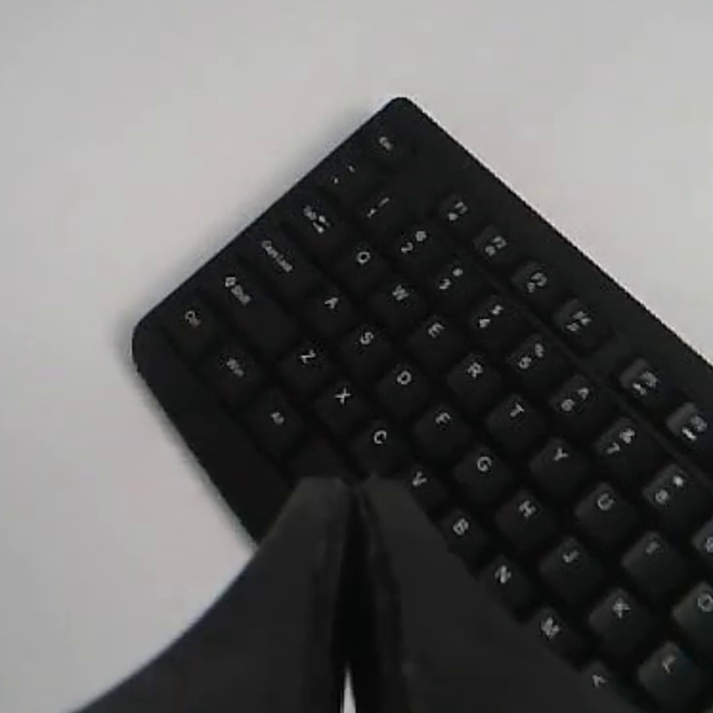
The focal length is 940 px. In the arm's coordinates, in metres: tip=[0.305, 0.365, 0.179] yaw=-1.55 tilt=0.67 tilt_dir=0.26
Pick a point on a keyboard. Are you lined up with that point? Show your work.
Keyboard: pixel (398, 325)
Where the gripper would land if lowered straight down: (440, 612)
Error right in the image: about -0.011 m
Error up in the image: about 0.092 m
Image right, in the arm's axes = (cos(yaw), sin(yaw)) = (cos(-1.55), sin(-1.55)) = (0.021, -1.000)
Image up, in the arm's axes = (-sin(yaw), cos(yaw)) = (1.000, 0.021)
Move = error right * image right + error up * image up = -0.011 * (0.021, -1.000) + 0.092 * (1.000, 0.021) = (0.092, 0.013) m
Goal = tip + move = (0.305, 0.365) + (0.092, 0.013) = (0.397, 0.378) m
Length of the move = sqrt(0.092^2 + 0.013^2) = 0.093 m
Lined up (within 0.02 m)? 0.093 >= 0.02, so no
